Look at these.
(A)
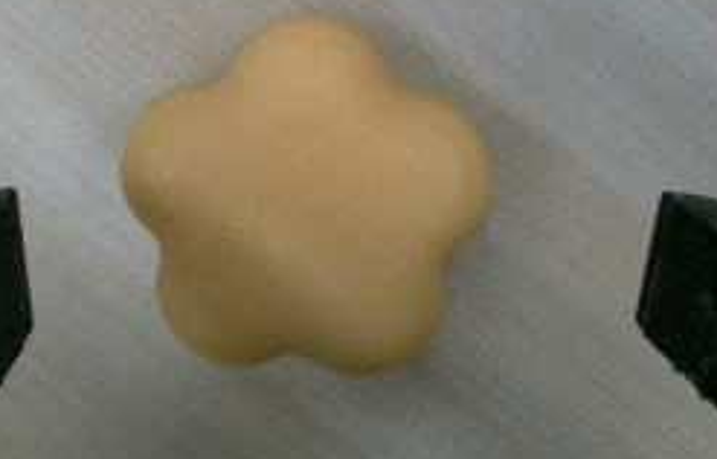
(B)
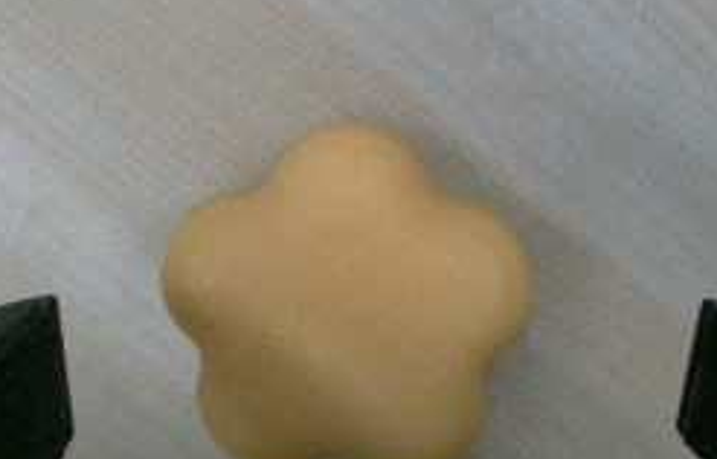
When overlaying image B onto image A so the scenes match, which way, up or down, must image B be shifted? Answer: Up
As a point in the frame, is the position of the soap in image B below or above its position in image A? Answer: Below
